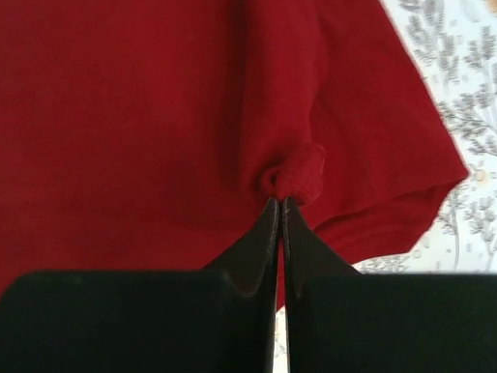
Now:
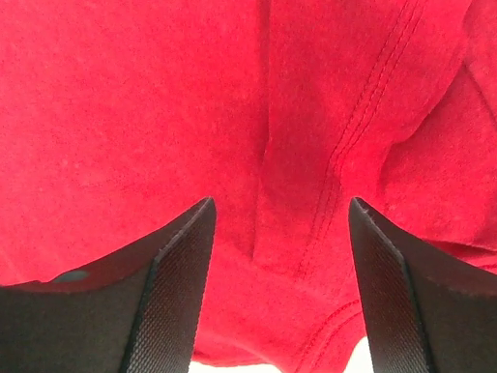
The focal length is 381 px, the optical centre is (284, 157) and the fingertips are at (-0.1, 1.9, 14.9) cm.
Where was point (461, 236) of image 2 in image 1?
[331, 208]
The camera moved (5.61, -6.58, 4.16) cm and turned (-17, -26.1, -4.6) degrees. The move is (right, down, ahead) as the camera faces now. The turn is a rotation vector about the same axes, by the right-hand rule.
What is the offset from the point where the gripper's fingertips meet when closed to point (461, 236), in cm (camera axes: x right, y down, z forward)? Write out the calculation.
Same point in image 1: (331, 208)
Lens distortion: small
With the camera's turn undone = (331, 208) rotated by (17, 26.1, 4.6) degrees = (534, 103)
Parallax in y = 103 − 236 = -133 px
Pixels from centre = 103 − 157 = -54 px
Depth = (focal length × move down − pixels from centre × move ahead) ÷ parallax = (381 × (-6.58) − (-54) × 4.16) ÷ (-133) = (-2506.98 − (-224.64)) ÷ (-133) = -2282.34 ÷ (-133) = 17.2 cm
Right of the camera = (x − centre x) × depth ÷ focal length = (461 − 284) × 17.2 ÷ 381 = 8.0 cm
Down from the camera = (y − centre y) × depth ÷ focal length = (236 − 157) × 17.2 ÷ 381 = 3.6 cm
Offset = (right, down, depth) − fingertips = (8.0, 3.6, 17.2) − (-0.1, 1.9, 14.9) = (8.1, 1.7, 2.3) cm
Would closing now pinch that exact spot? no
